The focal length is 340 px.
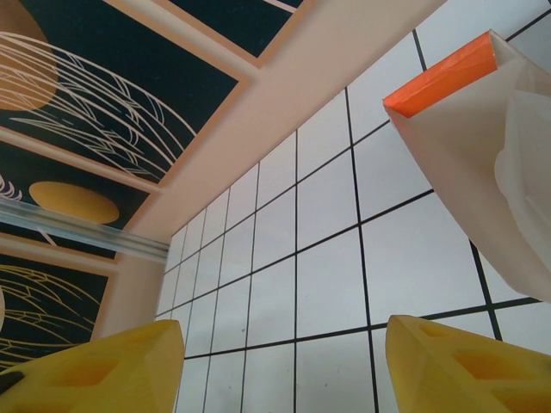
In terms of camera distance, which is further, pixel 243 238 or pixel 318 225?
pixel 243 238

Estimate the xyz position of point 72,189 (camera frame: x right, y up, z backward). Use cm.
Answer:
(-41.6, 4.2, -69.3)

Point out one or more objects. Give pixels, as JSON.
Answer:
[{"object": "orange-topped packet", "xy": [465, 146]}]

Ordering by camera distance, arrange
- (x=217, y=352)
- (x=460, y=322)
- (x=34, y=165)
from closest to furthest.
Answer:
(x=460, y=322) < (x=217, y=352) < (x=34, y=165)

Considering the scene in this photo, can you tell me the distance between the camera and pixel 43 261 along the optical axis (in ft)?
2.48

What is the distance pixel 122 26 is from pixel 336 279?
0.37 meters

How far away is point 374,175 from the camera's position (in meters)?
0.34

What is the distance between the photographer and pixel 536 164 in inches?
4.83

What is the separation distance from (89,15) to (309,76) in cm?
26.1

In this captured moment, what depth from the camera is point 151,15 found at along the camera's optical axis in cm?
37.2

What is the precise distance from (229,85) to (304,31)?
12.2cm

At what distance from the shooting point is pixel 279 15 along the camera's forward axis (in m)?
0.37

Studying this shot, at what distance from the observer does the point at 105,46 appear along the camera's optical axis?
0.41 m

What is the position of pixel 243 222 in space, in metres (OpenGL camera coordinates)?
(-0.052, -0.020, -0.556)

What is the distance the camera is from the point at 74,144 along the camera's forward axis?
0.57 m

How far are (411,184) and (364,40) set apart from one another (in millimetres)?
191

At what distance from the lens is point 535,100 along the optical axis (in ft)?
0.42

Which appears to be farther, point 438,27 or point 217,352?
point 217,352
